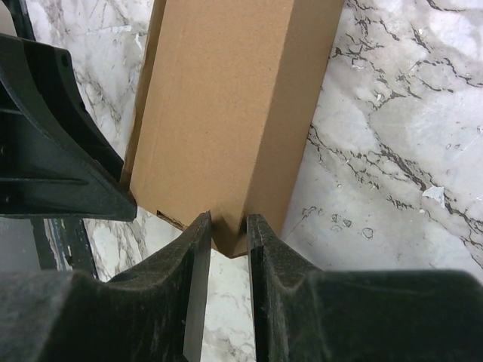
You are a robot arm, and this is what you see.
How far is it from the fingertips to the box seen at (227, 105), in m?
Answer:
approximately 0.057 metres
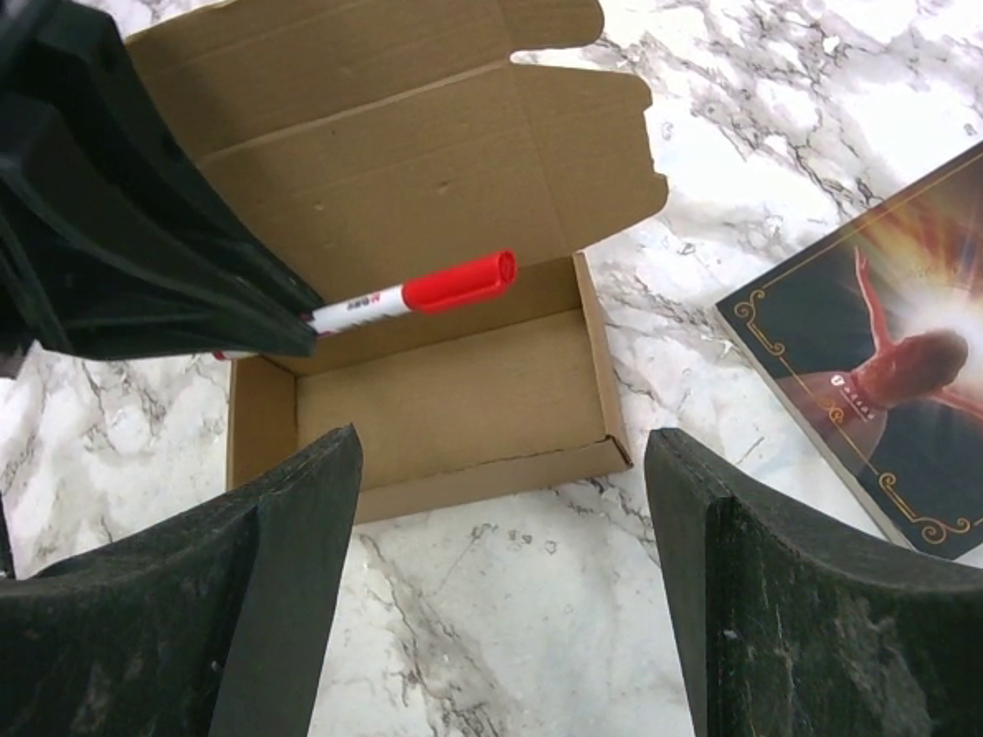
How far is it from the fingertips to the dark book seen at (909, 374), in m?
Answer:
approximately 0.214 metres
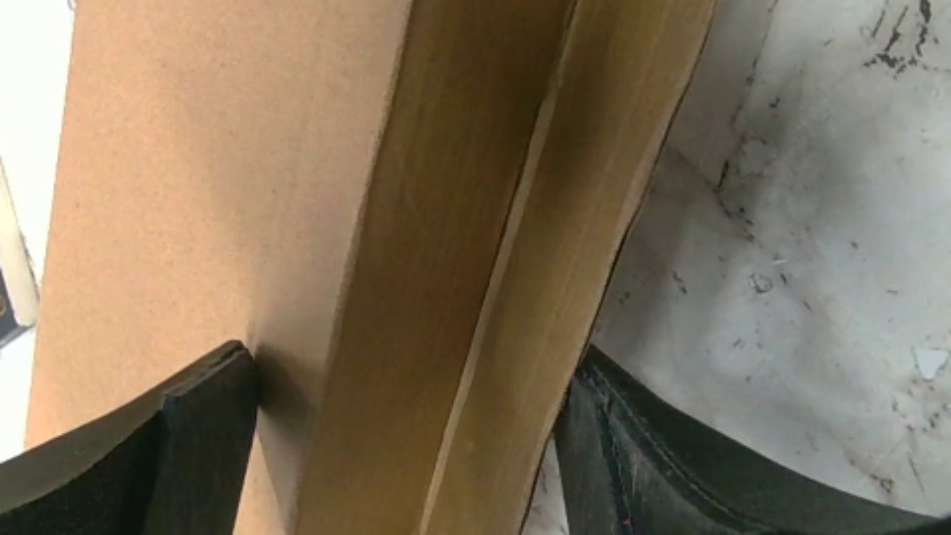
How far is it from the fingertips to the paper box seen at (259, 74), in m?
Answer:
approximately 0.059 metres
